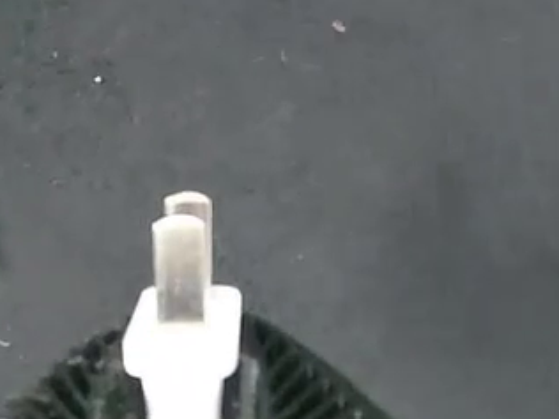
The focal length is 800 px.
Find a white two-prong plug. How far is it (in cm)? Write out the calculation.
Position in the image: (181, 338)
Endpoints: (128, 371), (222, 384)
Apparent span = √((222 - 128)² + (384 - 371)²) = 95 px
Physical span ≈ 1.4 cm
Distance = focal length · physical span / apparent span = 800 · 1.4 / 95 = 11.8 cm
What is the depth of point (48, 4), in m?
0.17
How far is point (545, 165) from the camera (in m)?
0.19
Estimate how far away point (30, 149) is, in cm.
18.8
